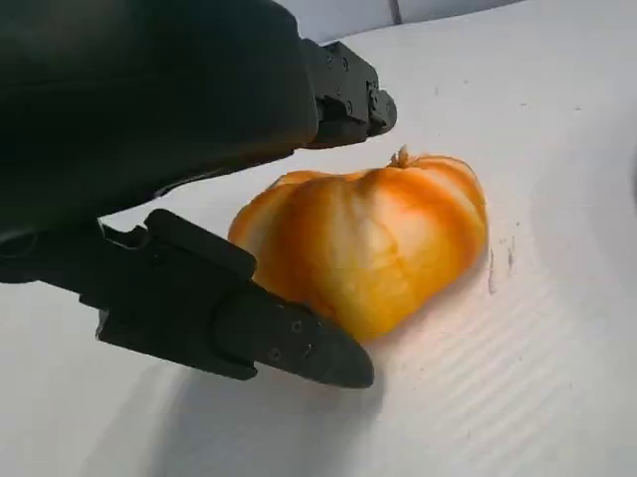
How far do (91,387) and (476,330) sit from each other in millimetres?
180

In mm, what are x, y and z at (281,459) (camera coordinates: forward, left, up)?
(134, 15, -76)

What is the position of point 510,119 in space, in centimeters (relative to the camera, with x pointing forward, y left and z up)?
(23.1, -11.0, 7.2)

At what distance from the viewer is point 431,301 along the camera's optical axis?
0.160 m

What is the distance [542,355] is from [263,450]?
0.102 metres

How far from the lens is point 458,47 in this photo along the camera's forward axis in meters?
0.325

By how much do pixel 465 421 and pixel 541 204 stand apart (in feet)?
0.348

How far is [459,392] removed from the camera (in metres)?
0.131

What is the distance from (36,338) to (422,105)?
0.289 m

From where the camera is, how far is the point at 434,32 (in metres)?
0.363

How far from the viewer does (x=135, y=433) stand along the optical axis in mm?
161

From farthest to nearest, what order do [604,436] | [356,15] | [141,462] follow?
[356,15]
[141,462]
[604,436]

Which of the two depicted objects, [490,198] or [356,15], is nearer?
[490,198]

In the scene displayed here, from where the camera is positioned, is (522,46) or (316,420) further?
(522,46)

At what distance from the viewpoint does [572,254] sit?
154mm

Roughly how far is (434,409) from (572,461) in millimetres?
39

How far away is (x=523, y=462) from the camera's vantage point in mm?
111

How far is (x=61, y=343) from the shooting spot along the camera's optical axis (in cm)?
22.1

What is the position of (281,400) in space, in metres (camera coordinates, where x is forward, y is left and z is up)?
(0.150, 0.016, -0.062)

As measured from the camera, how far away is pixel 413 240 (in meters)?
0.135

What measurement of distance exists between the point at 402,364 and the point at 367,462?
36mm

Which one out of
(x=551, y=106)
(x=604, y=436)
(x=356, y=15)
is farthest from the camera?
(x=356, y=15)

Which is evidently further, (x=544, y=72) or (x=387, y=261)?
(x=544, y=72)
